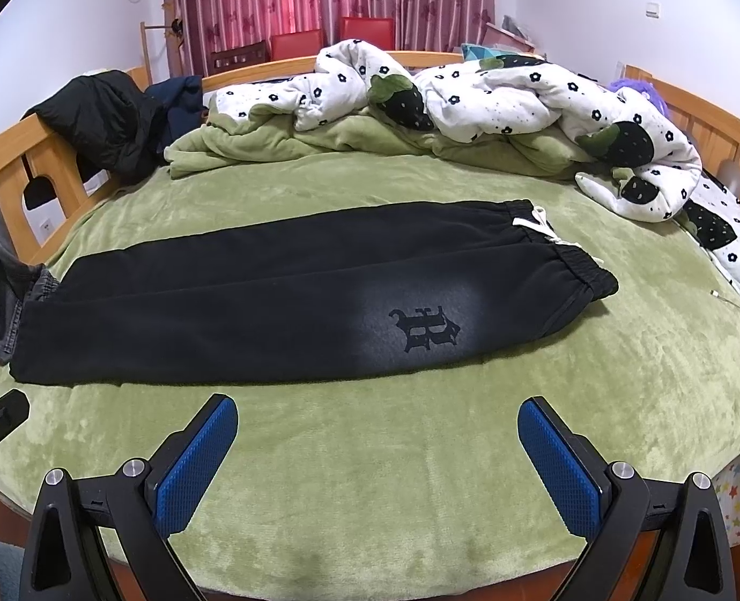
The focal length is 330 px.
i need the depth for the point at <251, 50>
Round it.

67 inches

i need the depth for the point at <189, 512>
Round it.

3 inches

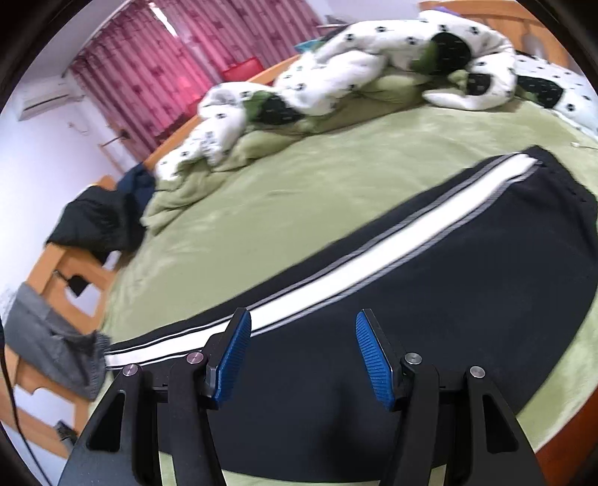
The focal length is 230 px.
i need the depth for the point at <137, 131>
Round it.

66 inches

i need the depth for the point at <306, 121>
Round it.

24 inches

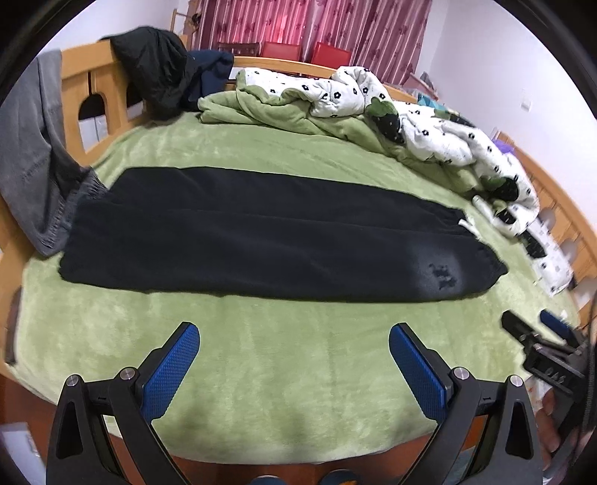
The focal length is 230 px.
i need the depth for the point at <175, 345>
Round it.

3 inches

i need the depth for the point at <226, 415>
Round it.

8 inches

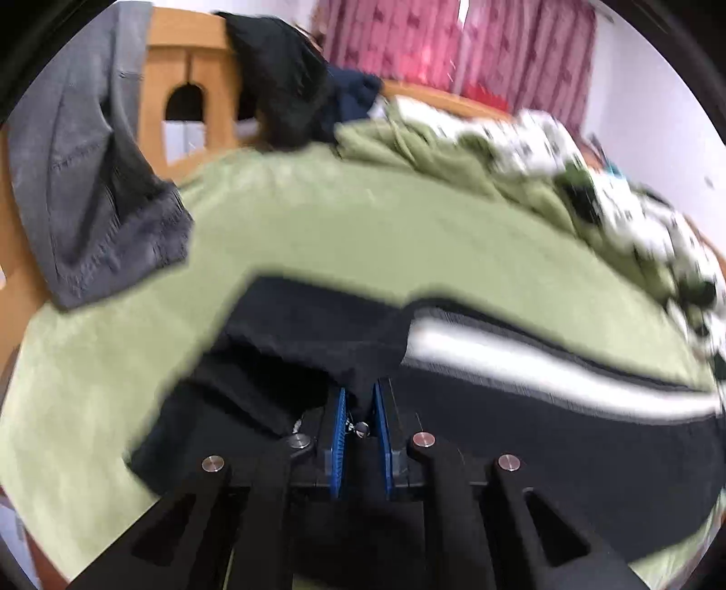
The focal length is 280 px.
i need the depth for the point at <128, 344>
Round it.

7 inches

i need the depth for the point at <301, 260>
Round it.

12 inches

